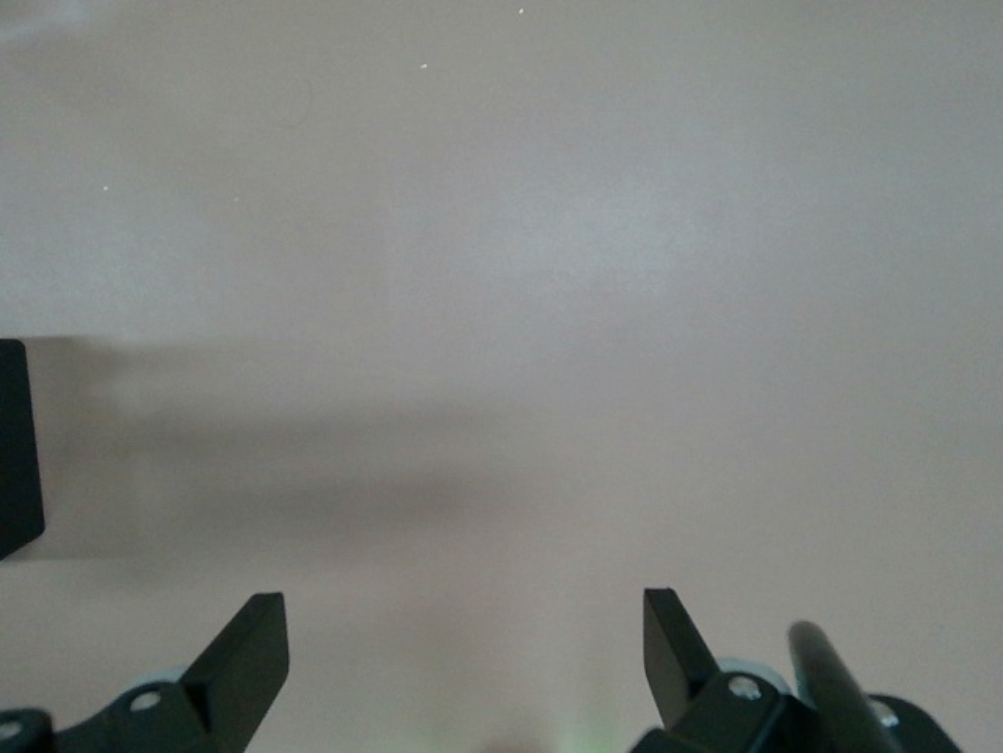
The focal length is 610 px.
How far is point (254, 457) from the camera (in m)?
0.671
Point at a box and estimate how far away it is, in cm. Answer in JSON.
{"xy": [14, 446], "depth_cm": 62.2}
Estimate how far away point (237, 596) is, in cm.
69.1
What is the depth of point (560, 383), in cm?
65.8
